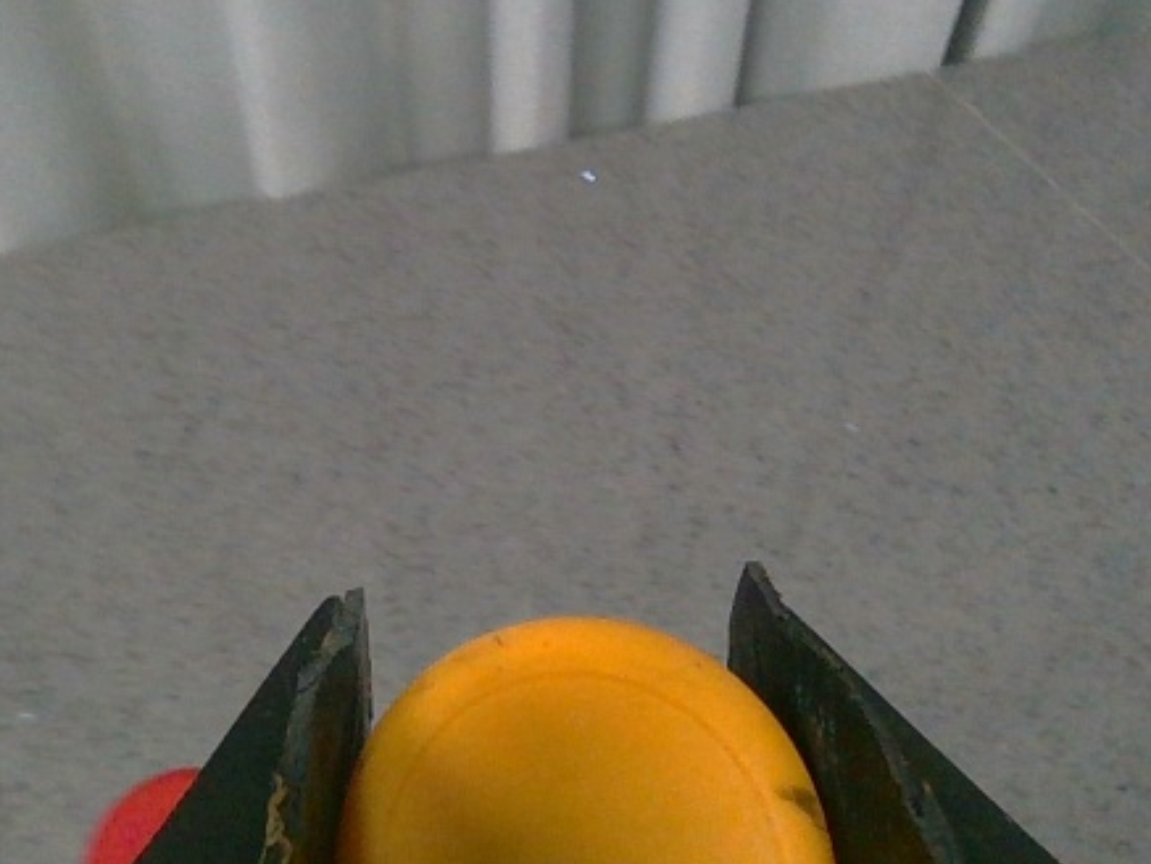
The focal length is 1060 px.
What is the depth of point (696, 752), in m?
0.077
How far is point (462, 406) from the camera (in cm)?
39.2
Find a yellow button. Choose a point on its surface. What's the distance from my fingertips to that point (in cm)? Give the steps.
Where the fingertips would meet: pixel (528, 616), depth ≈ 10.2 cm
Yellow button: pixel (580, 828), depth ≈ 7.5 cm
Forward = object depth − fingertip depth = 7.5 − 10.2 = -2.7 cm
Right of the fingertips ≈ 0.1 cm
Down from the fingertips ≈ 1.0 cm
Straight-line distance = √(forward² + right² + down²) = √((-2.7)² + 0.1² + 1.0²) = 2.9 cm
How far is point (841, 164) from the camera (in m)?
0.496
